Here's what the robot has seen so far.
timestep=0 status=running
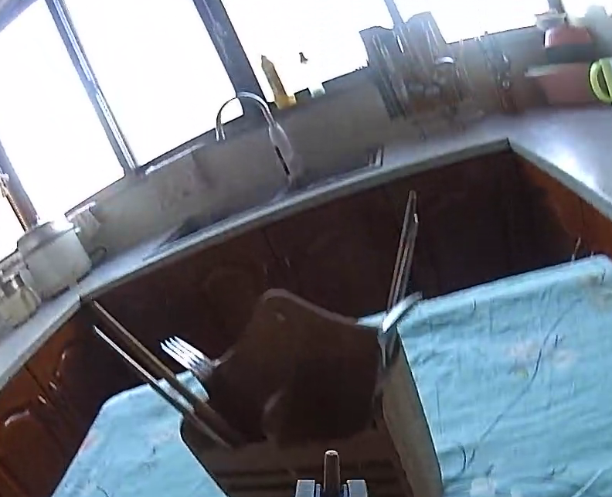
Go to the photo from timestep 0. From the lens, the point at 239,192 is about 1.8 metres away.
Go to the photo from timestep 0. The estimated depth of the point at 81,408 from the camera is 1.3 metres.
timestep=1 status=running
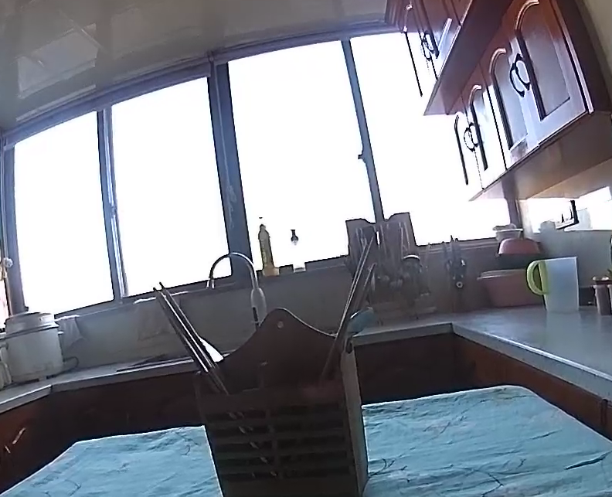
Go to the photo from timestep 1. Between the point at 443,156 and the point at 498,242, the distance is 0.5 metres.
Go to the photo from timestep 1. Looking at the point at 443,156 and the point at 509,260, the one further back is the point at 443,156.
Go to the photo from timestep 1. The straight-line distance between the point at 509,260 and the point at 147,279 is 1.7 metres.
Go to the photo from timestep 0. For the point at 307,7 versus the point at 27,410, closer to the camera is the point at 27,410.
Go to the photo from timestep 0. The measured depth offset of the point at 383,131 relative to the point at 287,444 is 1.4 metres.
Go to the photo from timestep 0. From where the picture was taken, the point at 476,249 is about 1.2 metres away.
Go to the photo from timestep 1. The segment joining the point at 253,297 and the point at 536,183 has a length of 1.2 metres.
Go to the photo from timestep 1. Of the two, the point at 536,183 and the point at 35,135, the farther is the point at 35,135.
